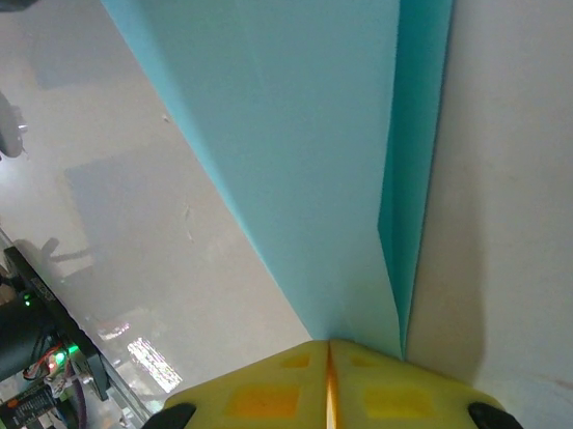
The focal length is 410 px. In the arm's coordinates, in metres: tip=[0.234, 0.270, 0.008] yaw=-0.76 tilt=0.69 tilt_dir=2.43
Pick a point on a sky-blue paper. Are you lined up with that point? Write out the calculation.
Sky-blue paper: at (296, 75)
Going straight down, the gripper lands at: (336, 360)
Offset right in the image ≈ -0.008 m
Offset up in the image ≈ 0.062 m
Image right, in the arm's axes = (cos(yaw), sin(yaw)) = (cos(-0.76), sin(-0.76)) = (0.725, -0.689)
Image up, in the arm's axes = (-sin(yaw), cos(yaw)) = (0.689, 0.725)
Move = offset right × image right + offset up × image up = -0.008 × (0.725, -0.689) + 0.062 × (0.689, 0.725) = (0.037, 0.050) m
Goal = tip + move = (0.234, 0.270) + (0.037, 0.050) = (0.271, 0.320) m
Length of the move = √(0.037² + 0.050²) = 0.062 m
Lined up (within 0.02 m)? 0.062 ≥ 0.02, so no
